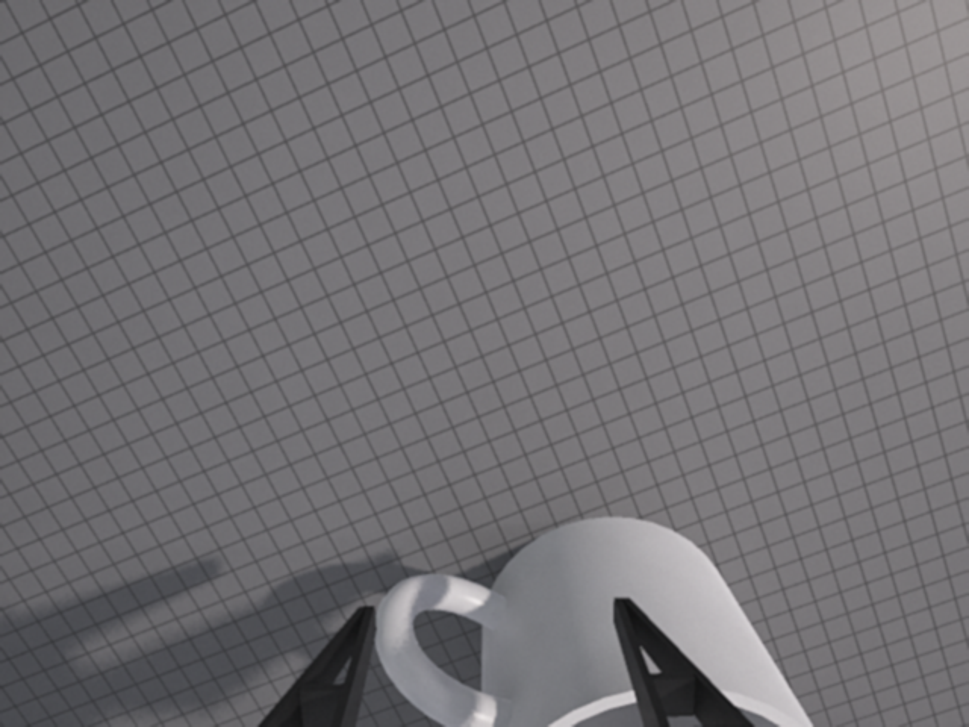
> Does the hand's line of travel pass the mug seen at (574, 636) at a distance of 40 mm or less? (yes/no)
Yes
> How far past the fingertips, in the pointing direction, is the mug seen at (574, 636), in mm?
17 mm
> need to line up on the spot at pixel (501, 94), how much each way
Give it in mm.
3 mm right; 115 mm up
